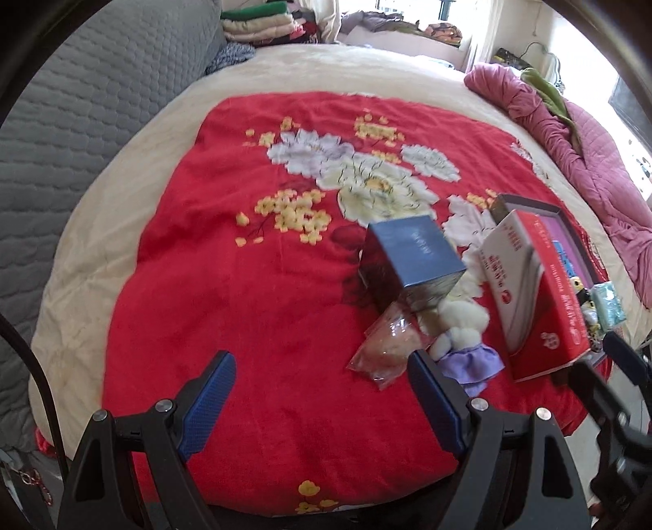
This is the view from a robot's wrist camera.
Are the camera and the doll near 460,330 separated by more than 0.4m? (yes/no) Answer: No
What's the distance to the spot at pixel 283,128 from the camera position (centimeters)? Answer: 39.9cm
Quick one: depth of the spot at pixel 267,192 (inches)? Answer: 12.3in
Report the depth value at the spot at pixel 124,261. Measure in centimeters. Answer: 25.8cm
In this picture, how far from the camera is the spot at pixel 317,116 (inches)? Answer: 16.5in
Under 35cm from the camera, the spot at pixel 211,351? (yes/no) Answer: Yes
